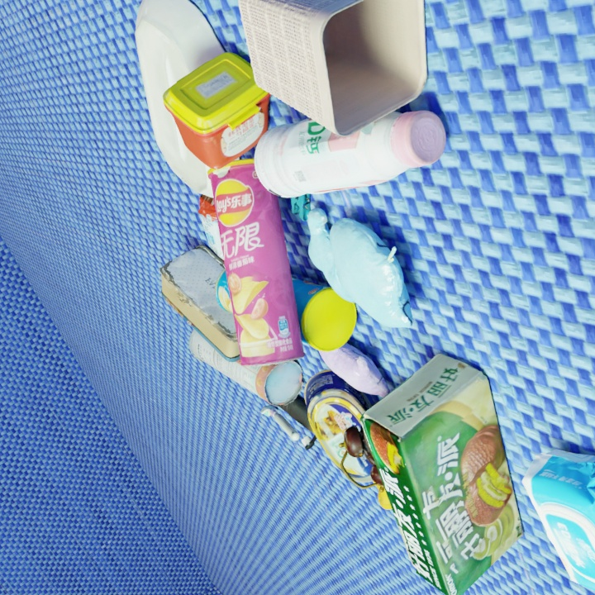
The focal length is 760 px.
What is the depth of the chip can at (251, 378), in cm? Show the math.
Edge pixels: (189, 349), (302, 385)
Actual span parallel to the image plane ≈ 17.8 cm
Span in pixels = √((302 - 189)² + (385 - 349)²) = 119 px
Depth = focal length · actual span / span in pixels = 760 · 17.8 / 119 = 113.7 cm
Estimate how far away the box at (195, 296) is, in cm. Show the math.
Edge pixels: (204, 245), (225, 356)
Actual span parallel to the image plane ≈ 15.8 cm
Span in pixels = √((225 - 204)² + (356 - 245)²) = 113 px
Depth = focal length · actual span / span in pixels = 760 · 15.8 / 113 = 106.3 cm
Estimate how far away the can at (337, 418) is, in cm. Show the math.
Edge pixels: (330, 371), (345, 473)
Actual span parallel to the image plane ≈ 12.7 cm
Span in pixels = √((345 - 330)² + (473 - 371)²) = 103 px
Depth = focal length · actual span / span in pixels = 760 · 12.7 / 103 = 93.7 cm
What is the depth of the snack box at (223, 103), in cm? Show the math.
Edge pixels: (186, 147), (268, 93)
Actual span parallel to the image plane ≈ 9.5 cm
Span in pixels = √((268 - 186)² + (147 - 93)²) = 98 px
Depth = focal length · actual span / span in pixels = 760 · 9.5 / 98 = 73.7 cm
